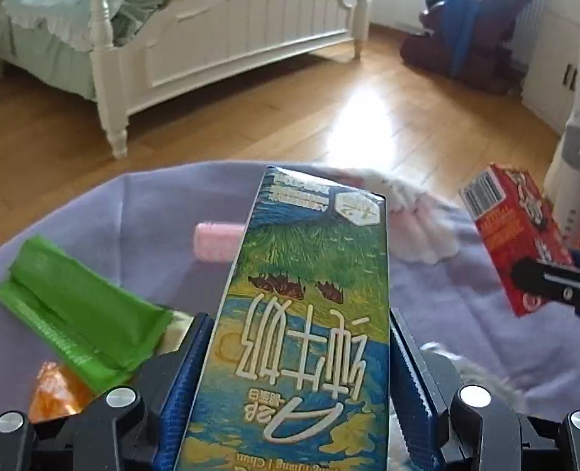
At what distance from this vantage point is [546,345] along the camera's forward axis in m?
0.22

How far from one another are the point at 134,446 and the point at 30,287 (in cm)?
21.3

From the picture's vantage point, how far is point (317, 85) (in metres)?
1.96

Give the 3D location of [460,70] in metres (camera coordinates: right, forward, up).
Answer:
(1.090, 2.166, 1.058)

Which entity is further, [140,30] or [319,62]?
[319,62]

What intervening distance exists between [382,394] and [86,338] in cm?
18.0

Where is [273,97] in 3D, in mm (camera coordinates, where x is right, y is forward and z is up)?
(-78, 1795, 663)

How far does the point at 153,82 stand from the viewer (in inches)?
52.43

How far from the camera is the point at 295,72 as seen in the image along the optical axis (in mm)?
2086

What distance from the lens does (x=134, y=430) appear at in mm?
70

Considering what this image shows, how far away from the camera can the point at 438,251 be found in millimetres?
290

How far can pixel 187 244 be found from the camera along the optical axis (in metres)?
0.28

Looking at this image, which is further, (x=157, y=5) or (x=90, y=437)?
(x=157, y=5)

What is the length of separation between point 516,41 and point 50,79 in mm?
3001

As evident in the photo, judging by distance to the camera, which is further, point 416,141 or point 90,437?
point 416,141

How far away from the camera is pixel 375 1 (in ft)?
9.68

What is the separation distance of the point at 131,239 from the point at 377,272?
217mm
